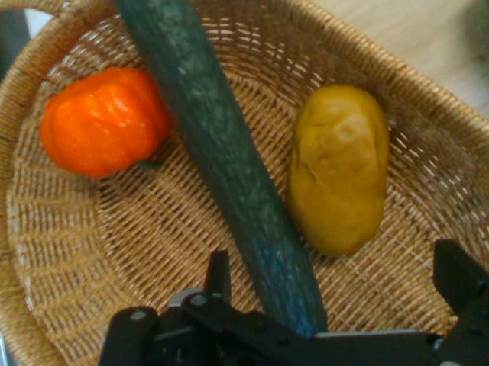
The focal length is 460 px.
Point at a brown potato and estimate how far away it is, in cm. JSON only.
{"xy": [340, 168], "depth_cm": 23.2}
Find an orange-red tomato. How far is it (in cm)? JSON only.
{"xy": [103, 119], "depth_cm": 26.6}
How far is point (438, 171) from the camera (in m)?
0.254
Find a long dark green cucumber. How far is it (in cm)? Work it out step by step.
Location: (221, 144)
Edge pixels: (201, 174), (256, 147)
Size in pixels = √((256 - 201)² + (174 - 147)²) = 61 px
Actual size ≈ 3.5 cm
Distance = focal length · actual size / size in pixels = 460 · 3.5 / 61 = 26.4 cm
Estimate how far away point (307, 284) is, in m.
0.263
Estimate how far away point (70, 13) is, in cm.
28.8
